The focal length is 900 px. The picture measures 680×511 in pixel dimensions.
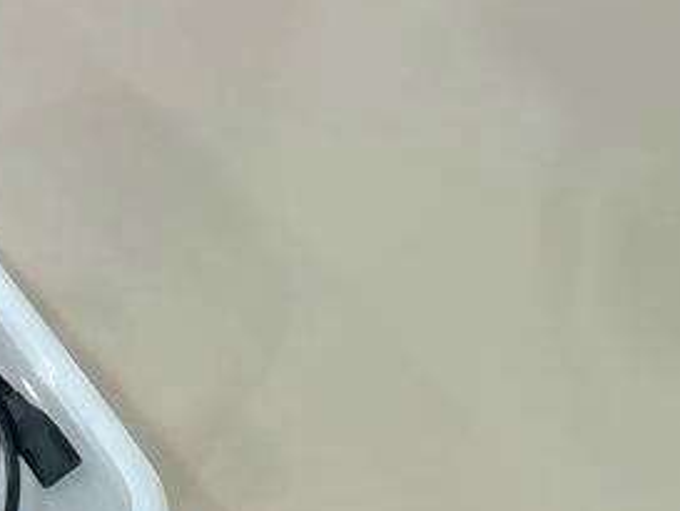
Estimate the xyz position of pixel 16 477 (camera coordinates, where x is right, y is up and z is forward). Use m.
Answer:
(-0.149, -0.100, 0.388)

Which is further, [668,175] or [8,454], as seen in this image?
[668,175]

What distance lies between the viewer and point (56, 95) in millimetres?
506

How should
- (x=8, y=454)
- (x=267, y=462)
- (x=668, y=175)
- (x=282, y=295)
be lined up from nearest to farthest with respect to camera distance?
(x=8, y=454) < (x=267, y=462) < (x=282, y=295) < (x=668, y=175)

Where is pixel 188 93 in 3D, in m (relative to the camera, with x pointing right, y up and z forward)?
(-0.086, 0.093, 0.507)

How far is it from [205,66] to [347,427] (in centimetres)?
22.5

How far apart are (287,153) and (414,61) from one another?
3.76 inches

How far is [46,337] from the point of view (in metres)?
0.337

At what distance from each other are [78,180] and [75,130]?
0.107ft

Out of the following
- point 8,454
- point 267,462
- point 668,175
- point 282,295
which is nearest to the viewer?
point 8,454

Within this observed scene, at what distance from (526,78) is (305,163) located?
0.464 ft

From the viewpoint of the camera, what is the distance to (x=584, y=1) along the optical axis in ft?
1.780

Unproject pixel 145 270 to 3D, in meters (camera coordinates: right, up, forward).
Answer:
(-0.101, -0.007, 0.465)

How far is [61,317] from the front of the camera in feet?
1.488

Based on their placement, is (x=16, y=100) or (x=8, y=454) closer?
(x=8, y=454)

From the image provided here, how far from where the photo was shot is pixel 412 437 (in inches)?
17.10

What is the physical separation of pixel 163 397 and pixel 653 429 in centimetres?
25.0

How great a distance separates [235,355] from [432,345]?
0.099 meters

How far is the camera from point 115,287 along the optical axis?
1.512 ft

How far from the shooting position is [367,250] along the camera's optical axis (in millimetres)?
472

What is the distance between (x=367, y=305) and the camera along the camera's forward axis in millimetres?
460

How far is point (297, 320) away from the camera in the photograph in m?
0.456
